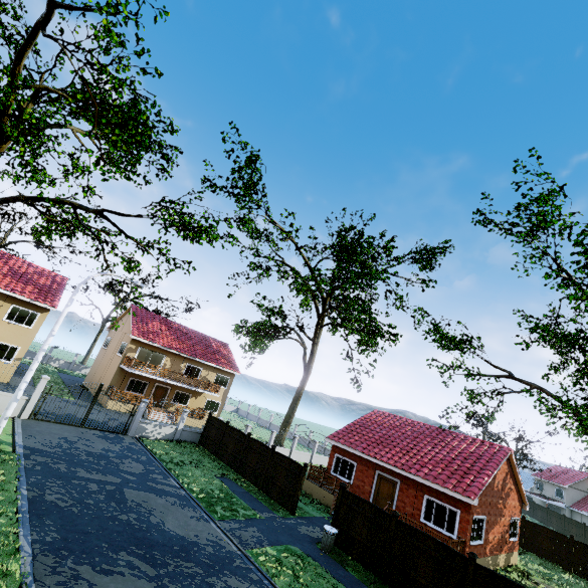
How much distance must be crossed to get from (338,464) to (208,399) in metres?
19.2

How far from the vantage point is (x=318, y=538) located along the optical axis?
15.4 meters

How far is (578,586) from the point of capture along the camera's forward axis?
68.7ft

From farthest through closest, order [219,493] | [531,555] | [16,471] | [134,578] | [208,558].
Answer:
[531,555], [219,493], [16,471], [208,558], [134,578]

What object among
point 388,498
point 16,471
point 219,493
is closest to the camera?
point 16,471

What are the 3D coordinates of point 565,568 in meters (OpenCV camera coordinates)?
(21.12, 21.35, 24.80)

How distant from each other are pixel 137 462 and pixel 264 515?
7651 millimetres

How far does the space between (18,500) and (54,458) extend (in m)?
4.66

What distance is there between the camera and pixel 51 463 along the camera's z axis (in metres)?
14.4

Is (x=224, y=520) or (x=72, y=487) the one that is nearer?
(x=72, y=487)

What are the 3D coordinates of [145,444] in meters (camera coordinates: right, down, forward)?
(-10.12, 10.27, 22.04)

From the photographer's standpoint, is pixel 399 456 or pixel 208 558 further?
pixel 399 456

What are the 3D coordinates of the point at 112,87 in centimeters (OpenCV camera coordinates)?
(-643, -728, 1144)

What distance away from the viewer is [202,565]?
10602 mm

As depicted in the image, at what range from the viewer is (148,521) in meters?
12.2

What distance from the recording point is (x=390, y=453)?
21473 millimetres

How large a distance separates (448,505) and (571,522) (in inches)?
1729

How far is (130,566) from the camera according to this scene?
9.42 meters

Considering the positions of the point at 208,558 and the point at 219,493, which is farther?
the point at 219,493

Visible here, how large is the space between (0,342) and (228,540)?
25436 millimetres

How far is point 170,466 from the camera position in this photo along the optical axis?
18.8 m

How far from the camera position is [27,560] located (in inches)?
331

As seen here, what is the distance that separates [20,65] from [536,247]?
26.5 meters
